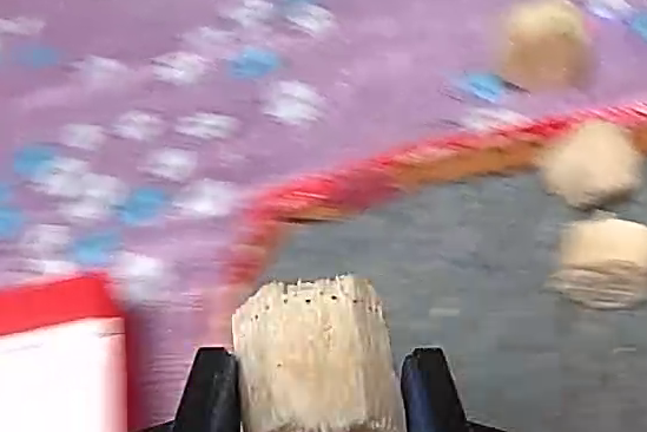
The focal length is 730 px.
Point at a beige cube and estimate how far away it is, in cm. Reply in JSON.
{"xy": [317, 374], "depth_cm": 10.9}
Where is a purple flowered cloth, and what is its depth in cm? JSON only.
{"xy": [291, 17], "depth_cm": 39.0}
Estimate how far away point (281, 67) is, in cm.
35.5
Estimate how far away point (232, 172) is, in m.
0.305
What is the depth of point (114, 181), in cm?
31.8
